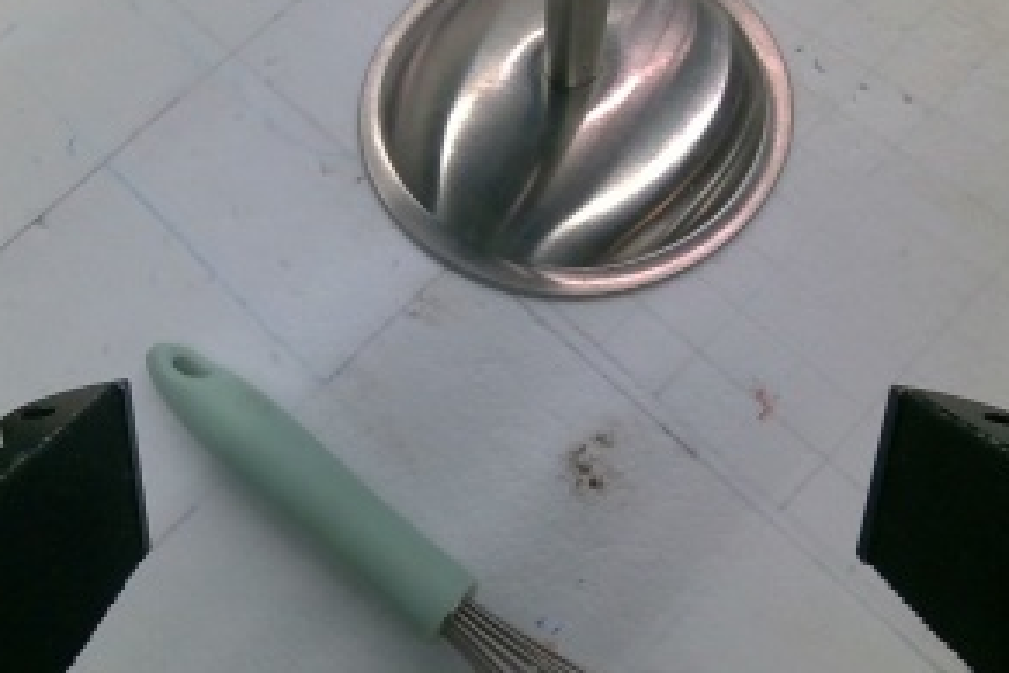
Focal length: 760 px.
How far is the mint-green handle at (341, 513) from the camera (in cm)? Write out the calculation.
Real size ≈ 12.3 cm
Opposite edges: (154, 348), (453, 612)
Apparent size = √((453 - 154)² + (612 - 348)²) = 399 px
Depth = focal length · real size / apparent size = 760 · 12.3 / 399 = 23.4 cm
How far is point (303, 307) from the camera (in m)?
0.253
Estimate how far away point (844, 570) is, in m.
0.209
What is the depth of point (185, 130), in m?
0.279
